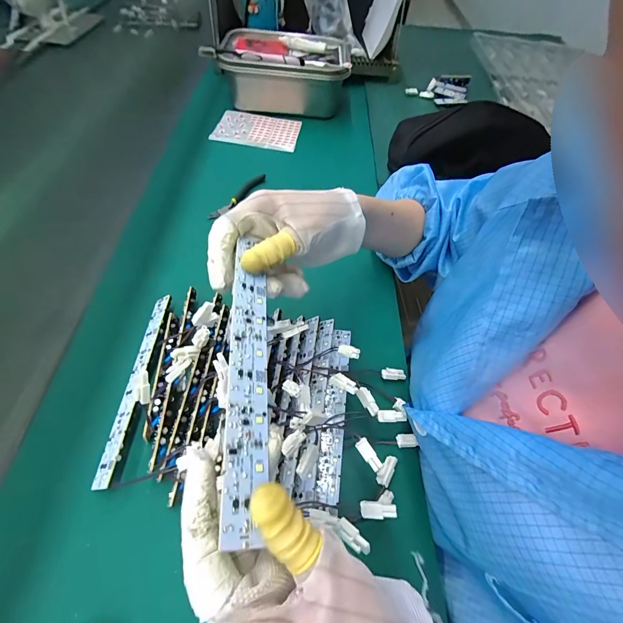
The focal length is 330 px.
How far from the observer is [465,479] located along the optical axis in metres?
0.212

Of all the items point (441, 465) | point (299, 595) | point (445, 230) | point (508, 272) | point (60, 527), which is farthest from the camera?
point (445, 230)

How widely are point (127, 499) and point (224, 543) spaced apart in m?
0.229

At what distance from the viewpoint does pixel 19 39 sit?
0.775m

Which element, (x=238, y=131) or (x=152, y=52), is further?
(x=152, y=52)

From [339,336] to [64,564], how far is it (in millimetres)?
308

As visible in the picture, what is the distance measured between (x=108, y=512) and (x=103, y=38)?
1.014 metres

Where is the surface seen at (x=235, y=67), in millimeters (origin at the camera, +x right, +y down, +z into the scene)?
(-136, -435, 582)

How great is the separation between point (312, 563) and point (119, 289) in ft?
1.184

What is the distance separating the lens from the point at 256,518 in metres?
0.140

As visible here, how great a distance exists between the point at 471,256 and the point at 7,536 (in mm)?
478

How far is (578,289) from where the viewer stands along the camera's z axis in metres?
0.188

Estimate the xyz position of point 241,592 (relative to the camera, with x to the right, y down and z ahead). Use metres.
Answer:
(-0.027, 0.110, 0.128)

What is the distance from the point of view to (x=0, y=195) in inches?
20.73

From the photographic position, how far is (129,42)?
82.9cm

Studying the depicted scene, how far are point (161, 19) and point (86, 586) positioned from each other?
117.9 cm

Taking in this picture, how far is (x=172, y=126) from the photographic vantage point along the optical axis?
122.2 centimetres

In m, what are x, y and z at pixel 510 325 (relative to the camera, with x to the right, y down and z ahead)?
(0.125, 0.009, 0.205)

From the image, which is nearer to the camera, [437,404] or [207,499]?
[207,499]

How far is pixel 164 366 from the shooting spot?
32.5cm

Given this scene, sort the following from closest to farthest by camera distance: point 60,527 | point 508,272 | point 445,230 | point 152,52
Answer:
1. point 508,272
2. point 60,527
3. point 445,230
4. point 152,52

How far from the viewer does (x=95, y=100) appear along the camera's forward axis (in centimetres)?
93.0

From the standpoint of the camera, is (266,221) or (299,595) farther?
(266,221)
